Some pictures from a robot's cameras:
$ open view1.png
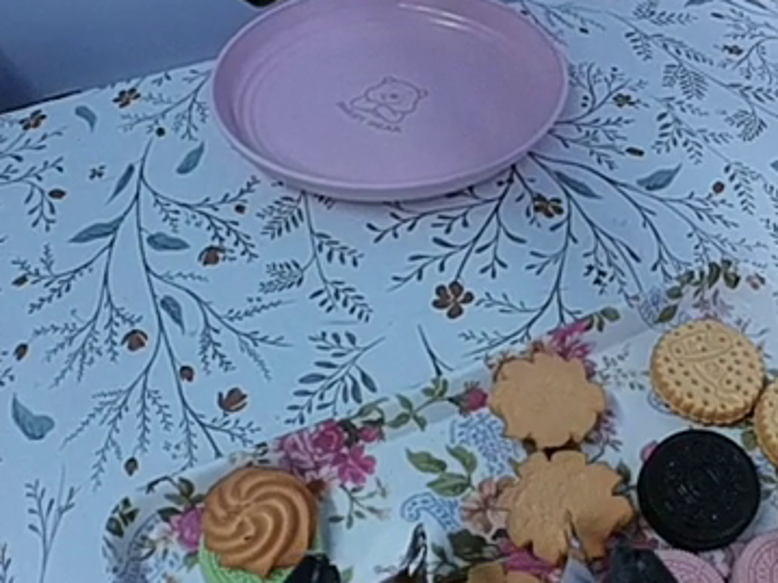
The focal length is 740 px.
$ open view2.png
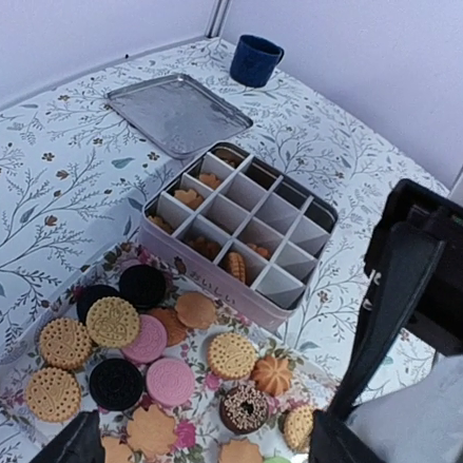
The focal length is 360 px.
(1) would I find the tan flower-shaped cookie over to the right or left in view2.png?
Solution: left
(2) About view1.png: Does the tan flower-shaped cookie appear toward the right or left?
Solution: right
